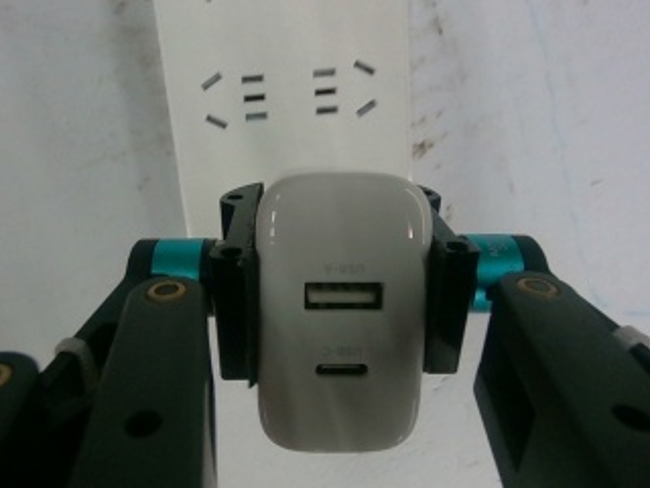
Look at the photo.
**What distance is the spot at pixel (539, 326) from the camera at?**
69 mm.

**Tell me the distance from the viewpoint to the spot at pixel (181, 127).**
152 mm.

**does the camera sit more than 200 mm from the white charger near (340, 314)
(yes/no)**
No.

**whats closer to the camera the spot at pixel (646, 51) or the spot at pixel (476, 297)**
The spot at pixel (476, 297).

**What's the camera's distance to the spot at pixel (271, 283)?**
90 mm.

